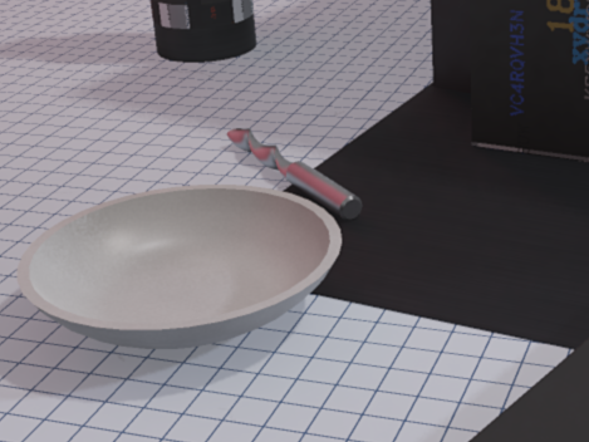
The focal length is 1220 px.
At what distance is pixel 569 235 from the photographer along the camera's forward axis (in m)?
0.35

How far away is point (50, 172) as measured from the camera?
16.64 inches

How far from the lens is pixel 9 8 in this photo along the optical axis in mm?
628

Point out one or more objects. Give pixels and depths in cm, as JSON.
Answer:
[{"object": "bowl", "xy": [180, 264], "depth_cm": 34.2}, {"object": "box", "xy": [583, 59], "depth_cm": 38.1}]

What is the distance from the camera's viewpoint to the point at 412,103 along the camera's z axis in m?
0.46
